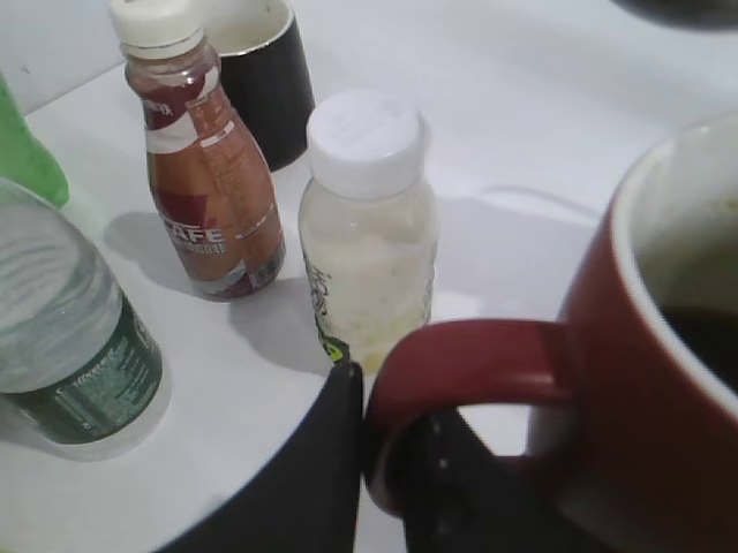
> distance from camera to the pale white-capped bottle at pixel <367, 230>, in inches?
7.8
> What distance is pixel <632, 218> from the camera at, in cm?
9.0
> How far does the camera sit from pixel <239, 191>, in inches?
10.4
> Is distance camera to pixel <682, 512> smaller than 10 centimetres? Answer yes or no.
yes
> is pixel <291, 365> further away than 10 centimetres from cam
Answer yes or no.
yes
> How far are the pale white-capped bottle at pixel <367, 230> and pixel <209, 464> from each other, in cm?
13.6
